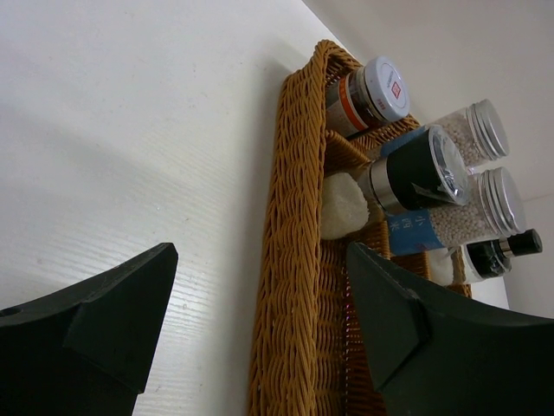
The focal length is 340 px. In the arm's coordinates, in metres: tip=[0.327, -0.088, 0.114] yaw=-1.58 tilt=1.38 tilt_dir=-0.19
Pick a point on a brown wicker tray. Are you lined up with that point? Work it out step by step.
Brown wicker tray: at (308, 366)
Going straight down, the gripper lands at: (156, 286)
Error right in the image ≈ 0.075 m
Error up in the image ≈ -0.047 m
Image right, in the arm's axes = (cos(yaw), sin(yaw)) = (cos(-1.58), sin(-1.58)) = (-0.009, -1.000)
Image up, in the arm's axes = (-sin(yaw), cos(yaw)) = (1.000, -0.009)
Move = error right × image right + error up × image up = 0.075 × (-0.009, -1.000) + (-0.047) × (1.000, -0.009) = (-0.048, -0.075) m
Goal = tip + move = (0.327, -0.088) + (-0.048, -0.075) = (0.279, -0.163) m
Distance to move = √((-0.048)² + (-0.075)²) = 0.089 m
Lined up (within 0.02 m)? 0.089 ≥ 0.02, so no
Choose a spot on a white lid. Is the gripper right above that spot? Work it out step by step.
White lid: at (387, 88)
Going straight down, the gripper lands at: (156, 286)
Error right in the image ≈ 0.137 m
Error up in the image ≈ 0.178 m
Image right, in the arm's axes = (cos(yaw), sin(yaw)) = (cos(-1.58), sin(-1.58)) = (-0.009, -1.000)
Image up, in the arm's axes = (-sin(yaw), cos(yaw)) = (1.000, -0.009)
Move = error right × image right + error up × image up = 0.137 × (-0.009, -1.000) + 0.178 × (1.000, -0.009) = (0.177, -0.139) m
Goal = tip + move = (0.327, -0.088) + (0.177, -0.139) = (0.504, -0.227) m
Distance to move = √(0.177² + (-0.139)²) = 0.225 m
Lined up (within 0.02 m)? 0.225 ≥ 0.02, so no
